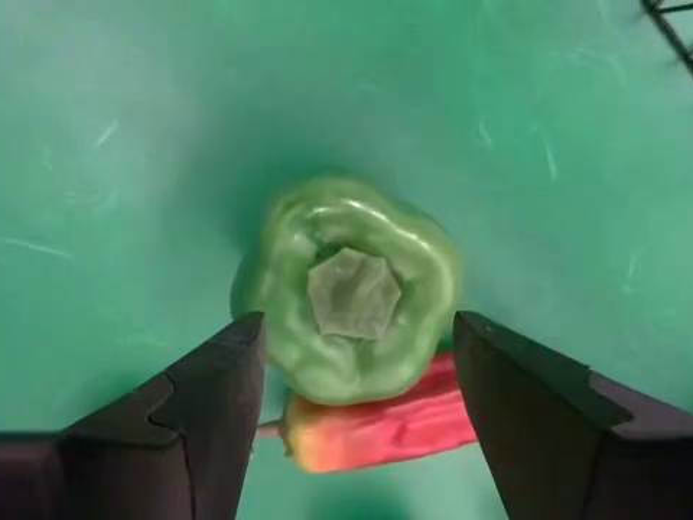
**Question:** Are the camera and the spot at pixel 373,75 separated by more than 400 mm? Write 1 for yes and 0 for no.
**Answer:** 0

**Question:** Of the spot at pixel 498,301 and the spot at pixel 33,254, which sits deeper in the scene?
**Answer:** The spot at pixel 498,301

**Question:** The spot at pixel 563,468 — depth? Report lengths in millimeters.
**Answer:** 69 mm

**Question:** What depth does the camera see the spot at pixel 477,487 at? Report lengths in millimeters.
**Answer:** 258 mm

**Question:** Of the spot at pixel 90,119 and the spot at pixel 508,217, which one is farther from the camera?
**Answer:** The spot at pixel 508,217

